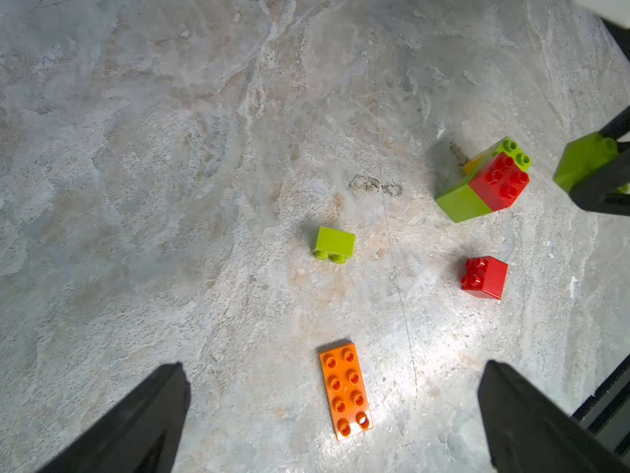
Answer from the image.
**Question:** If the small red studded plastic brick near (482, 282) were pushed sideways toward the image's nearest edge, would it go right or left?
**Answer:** Right.

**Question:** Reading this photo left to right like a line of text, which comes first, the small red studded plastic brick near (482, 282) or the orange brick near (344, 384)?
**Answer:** The orange brick.

